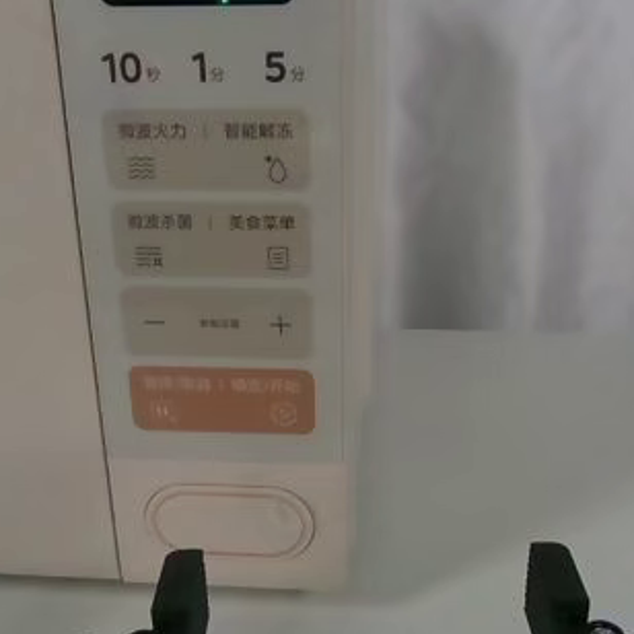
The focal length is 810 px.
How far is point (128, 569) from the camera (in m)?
0.287
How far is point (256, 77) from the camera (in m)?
0.221
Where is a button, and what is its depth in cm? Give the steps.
Position in the image: (233, 521)
Edges: (146, 518), (313, 524)
Size in pixels = sqrt((313 - 146)**2 + (524 - 518)**2) = 167 px
True size ~ 5.7 cm
Distance from the camera = focal length * true size / size in pixels = 810 * 5.7 / 167 = 27.6 cm
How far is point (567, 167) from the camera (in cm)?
57.8
